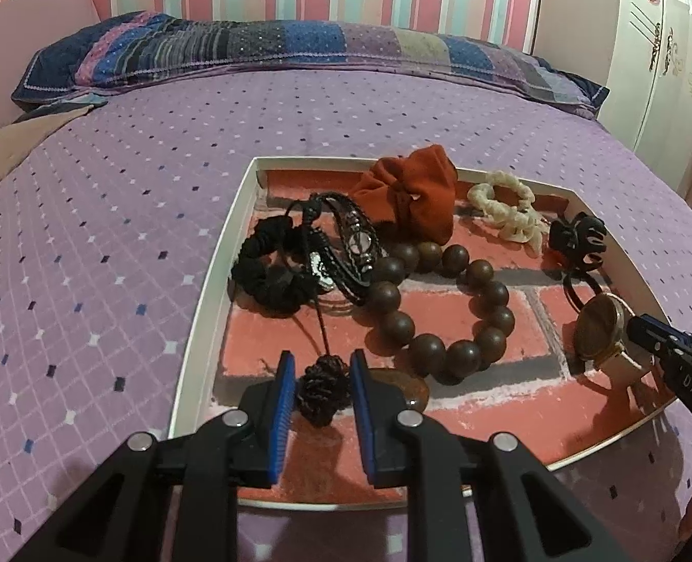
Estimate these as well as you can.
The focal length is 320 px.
closest to cam between the spot at pixel <282, 19> and the spot at pixel <252, 324>? Format: JSON
Answer:
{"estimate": "spot at pixel <252, 324>"}
please estimate depth for the spot at pixel <122, 372>
Report lengths in inches. Format: JSON
Answer:
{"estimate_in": 5.3}
So how far away from us is the spot at pixel <438, 450> in this picture? Report lengths in inches. Format: JSON
Answer:
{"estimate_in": 2.5}
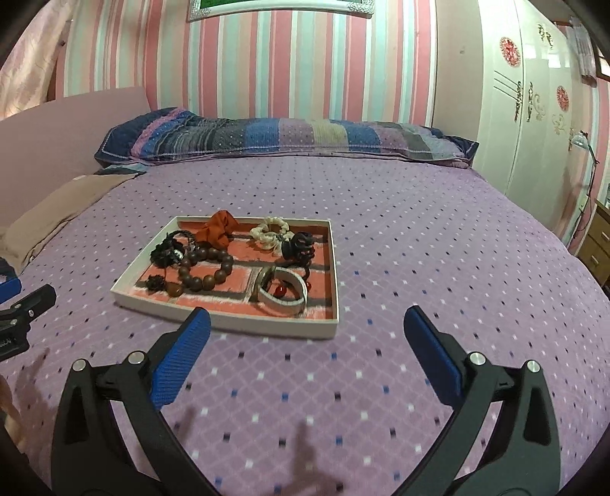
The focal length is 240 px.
closest to cam between the spot at pixel <394, 414> and the spot at pixel <377, 52>? Format: JSON
Answer:
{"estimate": "spot at pixel <394, 414>"}
please estimate depth for the spot at pixel <418, 65>
Report lengths in inches. Format: JSON
Answer:
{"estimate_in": 49.6}
So how far away from us is the spot at pixel <225, 342> in this picture? Report lengths in inches. Format: JSON
Answer:
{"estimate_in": 10.2}
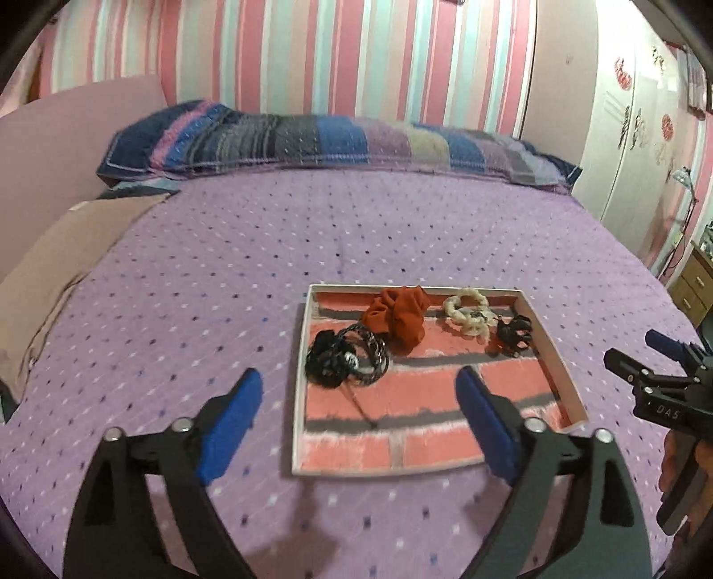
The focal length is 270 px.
closest to cam between the spot at pixel <232, 475> and the spot at pixel <192, 222>? Format: JSON
Answer:
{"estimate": "spot at pixel <232, 475>"}
please estimate depth for the spot at pixel <260, 357>
Report lengths in inches. Format: JSON
Answer:
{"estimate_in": 12.2}
So how far away from us is the spot at pixel <437, 66> in this picture? Report lengths in inches. Format: JSON
Answer:
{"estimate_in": 44.6}
